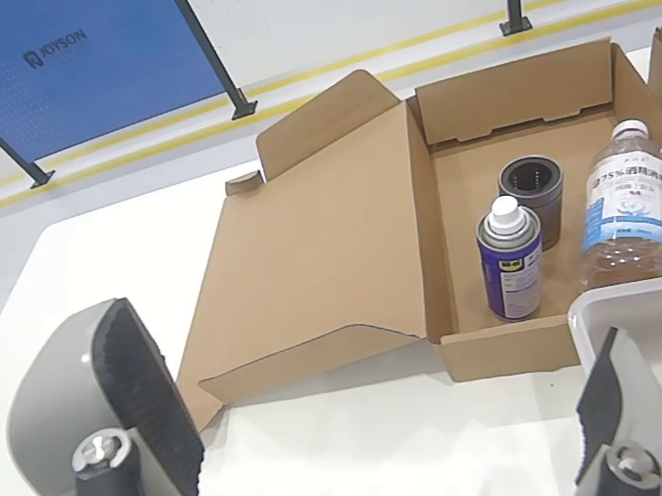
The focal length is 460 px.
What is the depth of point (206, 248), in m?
0.564
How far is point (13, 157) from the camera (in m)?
2.837
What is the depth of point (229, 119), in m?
2.545
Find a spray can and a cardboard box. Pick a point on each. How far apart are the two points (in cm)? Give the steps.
Spray can: at (511, 238), depth ≈ 30.8 cm
Cardboard box: at (345, 252), depth ≈ 41.9 cm
Offset in the image plane ≈ 11.8 cm
Depth offset = 41.9 − 30.8 = 11.1 cm
Distance = √(offset in the image plane² + depth offset²) = √(11.8² + 11.1²) = 16.2 cm
